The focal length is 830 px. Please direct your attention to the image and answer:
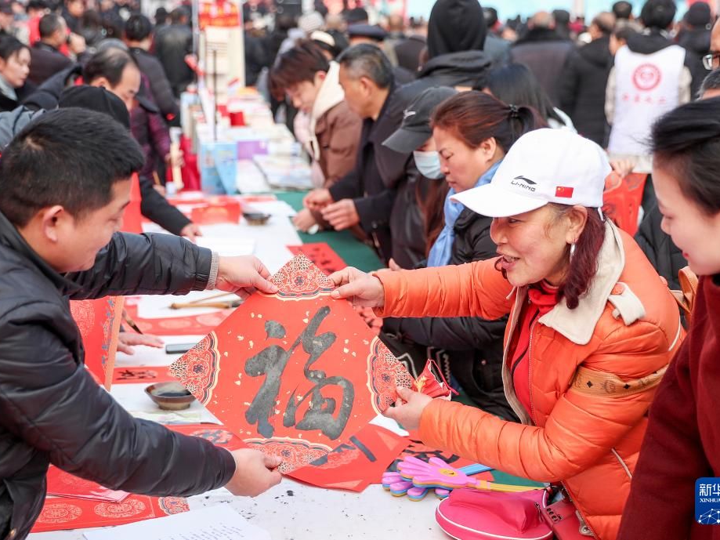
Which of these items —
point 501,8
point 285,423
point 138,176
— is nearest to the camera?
point 285,423

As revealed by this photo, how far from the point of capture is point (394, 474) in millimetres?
1852

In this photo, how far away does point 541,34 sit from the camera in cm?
660

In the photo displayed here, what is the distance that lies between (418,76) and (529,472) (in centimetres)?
302

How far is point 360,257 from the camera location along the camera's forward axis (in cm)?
377

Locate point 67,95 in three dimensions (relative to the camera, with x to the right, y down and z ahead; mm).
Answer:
(-1089, -651, 3079)

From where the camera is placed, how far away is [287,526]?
1691 mm

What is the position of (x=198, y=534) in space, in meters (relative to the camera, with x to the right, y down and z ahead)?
(-0.31, 0.52, 1.61)

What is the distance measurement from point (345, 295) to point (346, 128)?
261 centimetres

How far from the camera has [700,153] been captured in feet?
3.53

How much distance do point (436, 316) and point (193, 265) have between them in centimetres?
62

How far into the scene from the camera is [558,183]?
1.53 meters

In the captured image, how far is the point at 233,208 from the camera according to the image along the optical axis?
4.11 metres

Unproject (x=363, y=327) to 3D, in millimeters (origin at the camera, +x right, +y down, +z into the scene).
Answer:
(9, 128, 1818)

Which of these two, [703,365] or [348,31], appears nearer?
[703,365]

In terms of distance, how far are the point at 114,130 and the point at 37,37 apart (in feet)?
27.3

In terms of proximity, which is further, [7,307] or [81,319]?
[81,319]

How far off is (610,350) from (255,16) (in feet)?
42.8

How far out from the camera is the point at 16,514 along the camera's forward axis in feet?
4.29

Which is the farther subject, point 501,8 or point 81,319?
point 501,8

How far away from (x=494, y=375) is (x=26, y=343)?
1468 mm

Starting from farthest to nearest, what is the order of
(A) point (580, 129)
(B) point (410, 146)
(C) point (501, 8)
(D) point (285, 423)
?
1. (C) point (501, 8)
2. (A) point (580, 129)
3. (B) point (410, 146)
4. (D) point (285, 423)

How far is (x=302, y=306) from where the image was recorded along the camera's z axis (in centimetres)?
184
